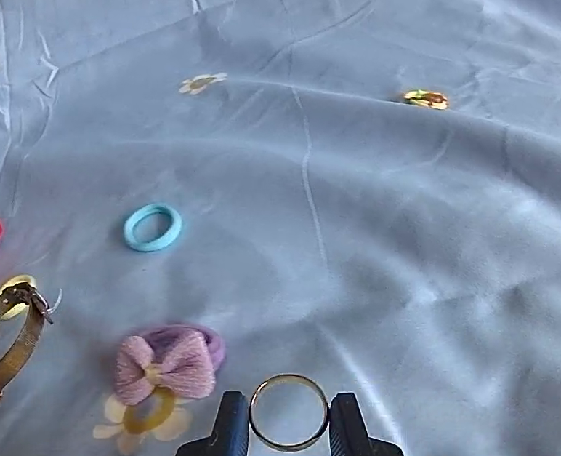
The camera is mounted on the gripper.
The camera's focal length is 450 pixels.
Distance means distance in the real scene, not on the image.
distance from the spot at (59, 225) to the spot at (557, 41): 0.450 meters.
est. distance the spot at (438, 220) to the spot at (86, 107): 0.396 meters.
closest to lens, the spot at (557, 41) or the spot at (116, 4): The spot at (557, 41).
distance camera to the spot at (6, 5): 0.450 meters.
